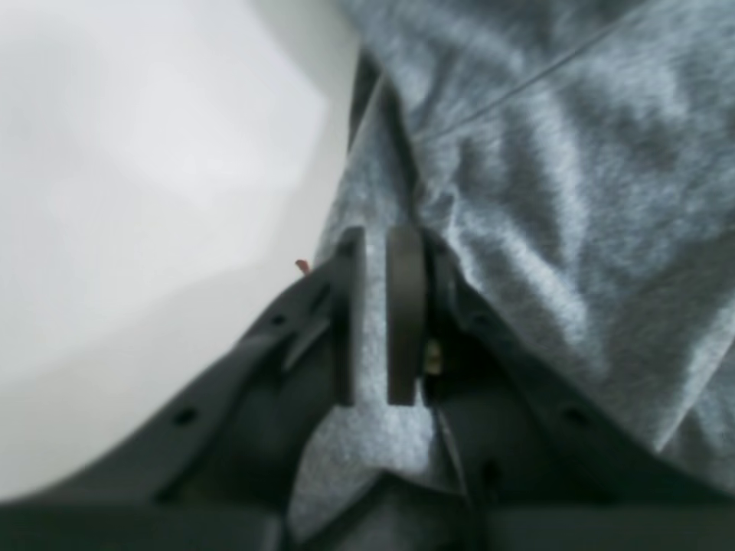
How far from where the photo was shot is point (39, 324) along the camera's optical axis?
0.160 meters

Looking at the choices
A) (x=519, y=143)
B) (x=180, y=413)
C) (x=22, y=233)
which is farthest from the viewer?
(x=22, y=233)

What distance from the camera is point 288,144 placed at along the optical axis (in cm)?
14.2

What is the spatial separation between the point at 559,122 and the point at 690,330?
81 millimetres

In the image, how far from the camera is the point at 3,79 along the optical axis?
0.141 m

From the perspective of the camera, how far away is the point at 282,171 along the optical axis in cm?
14.4

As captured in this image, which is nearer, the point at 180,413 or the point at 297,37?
the point at 180,413

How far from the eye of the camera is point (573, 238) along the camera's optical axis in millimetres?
140

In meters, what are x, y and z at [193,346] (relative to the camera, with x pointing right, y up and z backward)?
(-0.065, -0.027, -0.159)

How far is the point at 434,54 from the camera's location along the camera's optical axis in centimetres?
11.7

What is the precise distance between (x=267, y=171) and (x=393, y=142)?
47mm

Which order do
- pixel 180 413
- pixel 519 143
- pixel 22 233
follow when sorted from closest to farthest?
pixel 180 413 < pixel 519 143 < pixel 22 233

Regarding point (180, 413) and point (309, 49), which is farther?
point (309, 49)

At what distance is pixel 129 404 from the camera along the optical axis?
16.5cm

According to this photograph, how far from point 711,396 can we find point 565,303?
0.071m

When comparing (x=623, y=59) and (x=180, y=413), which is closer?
(x=180, y=413)

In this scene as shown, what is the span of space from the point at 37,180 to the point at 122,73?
48 millimetres

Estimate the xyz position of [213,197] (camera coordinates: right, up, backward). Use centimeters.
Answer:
(-5.3, 2.7, -14.7)

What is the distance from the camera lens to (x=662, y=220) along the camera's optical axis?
13.9 centimetres

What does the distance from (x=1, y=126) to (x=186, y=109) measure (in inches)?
2.49

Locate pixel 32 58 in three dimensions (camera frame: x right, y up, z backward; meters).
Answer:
(-0.109, 0.071, -0.140)

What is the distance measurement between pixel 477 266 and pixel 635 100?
70mm

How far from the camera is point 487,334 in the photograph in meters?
0.078
